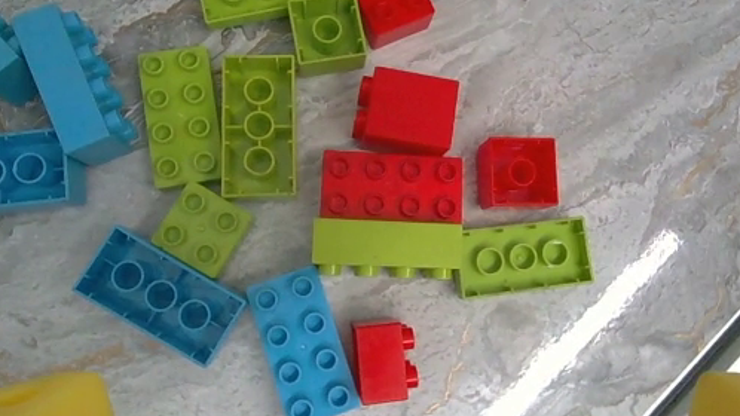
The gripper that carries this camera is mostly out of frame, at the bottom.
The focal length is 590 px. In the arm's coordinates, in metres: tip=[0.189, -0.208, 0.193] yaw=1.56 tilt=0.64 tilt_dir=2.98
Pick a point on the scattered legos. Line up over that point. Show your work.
Scattered legos: pixel (391, 184)
Going straight down, the gripper lands at: (358, 339)
Gap right in the picture ≈ 0.015 m
Gap up in the picture ≈ 0.067 m
Picture right, in the arm's axes = (cos(yaw), sin(yaw)) = (cos(1.56), sin(1.56)) = (0.011, 1.000)
Picture up, in the arm's axes = (-sin(yaw), cos(yaw)) = (-1.000, 0.011)
Move = gap right × picture right + gap up × picture up = 0.015 × (0.011, 1.000) + 0.067 × (-1.000, 0.011) = (-0.067, 0.016) m
Goal = tip + move = (0.189, -0.208) + (-0.067, 0.016) = (0.122, -0.192) m
Length of the move = √((-0.067)² + 0.016²) = 0.069 m
Lined up already (within 0.02 m)? 0.069 ≥ 0.02, so no
